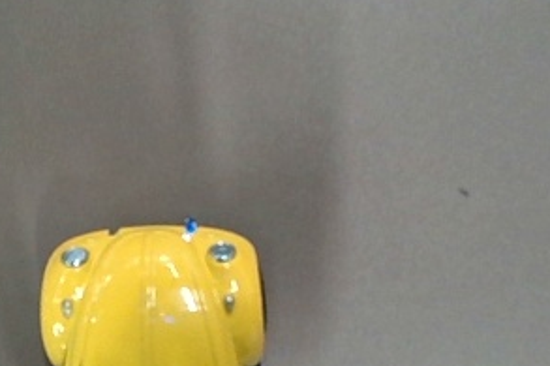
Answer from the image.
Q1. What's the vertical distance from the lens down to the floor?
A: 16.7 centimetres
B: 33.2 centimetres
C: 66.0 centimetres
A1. A

